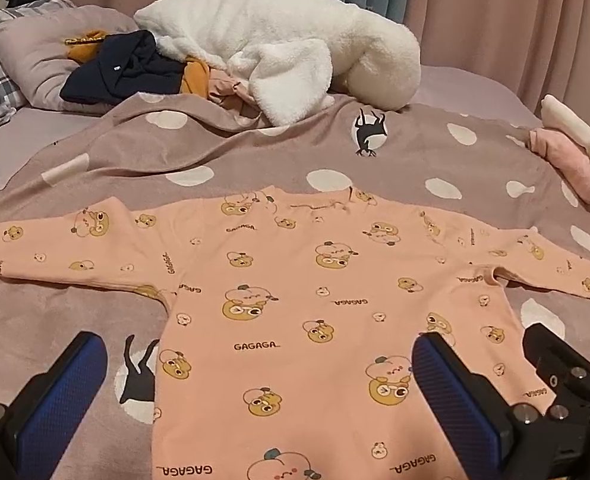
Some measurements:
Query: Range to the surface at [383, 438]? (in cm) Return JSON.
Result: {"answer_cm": 21.6}
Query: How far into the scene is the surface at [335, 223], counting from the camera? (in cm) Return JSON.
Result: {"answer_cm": 42.9}
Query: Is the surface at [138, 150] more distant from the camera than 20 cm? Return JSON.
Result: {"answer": true}
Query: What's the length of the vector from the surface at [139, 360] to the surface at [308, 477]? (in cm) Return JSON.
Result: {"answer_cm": 14.7}
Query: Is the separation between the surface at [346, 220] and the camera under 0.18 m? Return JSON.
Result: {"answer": false}
